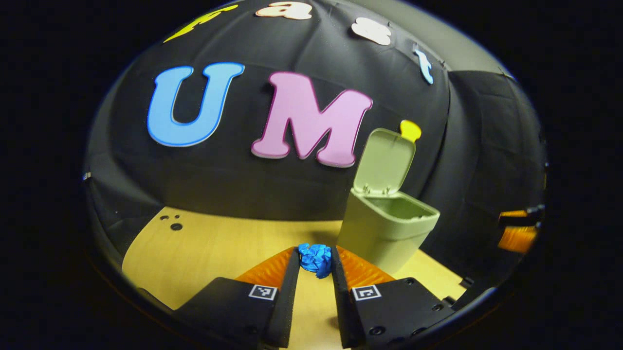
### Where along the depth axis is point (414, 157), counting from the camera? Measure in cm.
63.1

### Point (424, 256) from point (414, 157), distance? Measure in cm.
53.7

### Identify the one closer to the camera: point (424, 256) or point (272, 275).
point (272, 275)

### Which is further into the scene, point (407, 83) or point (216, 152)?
point (407, 83)

